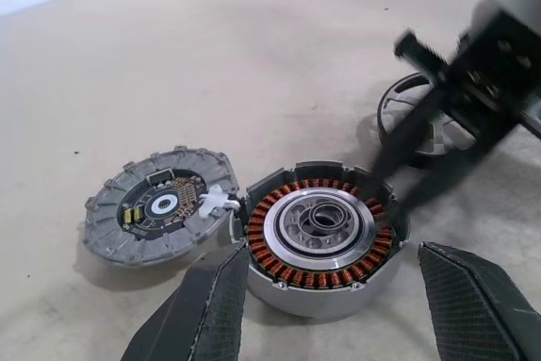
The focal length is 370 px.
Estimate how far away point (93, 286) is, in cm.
20.4
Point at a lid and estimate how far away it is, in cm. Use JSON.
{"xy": [168, 200], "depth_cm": 21.8}
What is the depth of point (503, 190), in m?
0.244
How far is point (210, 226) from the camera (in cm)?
19.1
